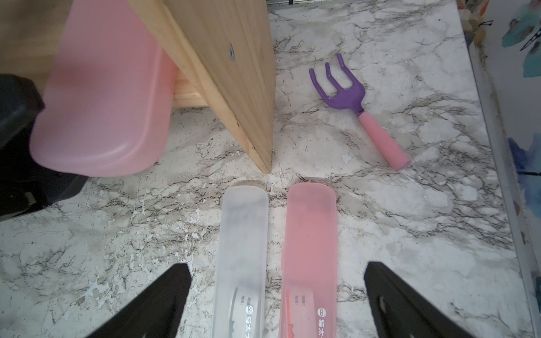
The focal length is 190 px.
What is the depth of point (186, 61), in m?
0.094
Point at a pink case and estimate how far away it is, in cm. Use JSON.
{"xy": [308, 254], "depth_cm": 26.9}
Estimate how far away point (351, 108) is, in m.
0.326
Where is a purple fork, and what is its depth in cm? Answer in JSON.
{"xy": [348, 99], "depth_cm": 33.1}
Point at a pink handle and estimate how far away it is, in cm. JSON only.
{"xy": [395, 155], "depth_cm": 28.7}
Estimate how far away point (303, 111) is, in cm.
34.6
